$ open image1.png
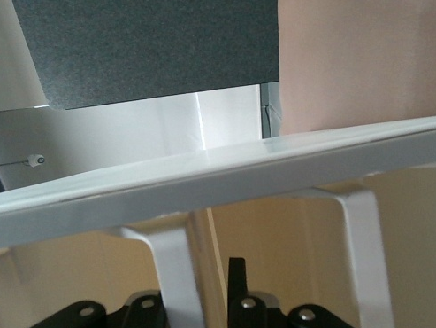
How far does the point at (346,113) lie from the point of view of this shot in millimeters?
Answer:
329 mm
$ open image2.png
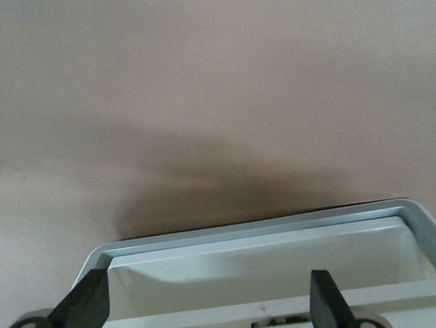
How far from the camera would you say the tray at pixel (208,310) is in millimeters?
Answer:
233 mm
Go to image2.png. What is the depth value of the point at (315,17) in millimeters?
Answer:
222 mm
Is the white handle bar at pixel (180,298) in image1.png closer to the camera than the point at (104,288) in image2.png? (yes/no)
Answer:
yes
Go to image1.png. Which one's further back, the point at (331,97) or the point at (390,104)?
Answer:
the point at (331,97)
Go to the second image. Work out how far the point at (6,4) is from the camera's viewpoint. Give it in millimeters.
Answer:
233 mm
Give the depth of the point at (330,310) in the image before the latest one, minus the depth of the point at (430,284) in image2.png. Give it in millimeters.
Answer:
-61 mm
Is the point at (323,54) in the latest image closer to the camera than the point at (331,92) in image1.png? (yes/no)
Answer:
yes
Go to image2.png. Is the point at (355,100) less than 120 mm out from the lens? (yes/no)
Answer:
no
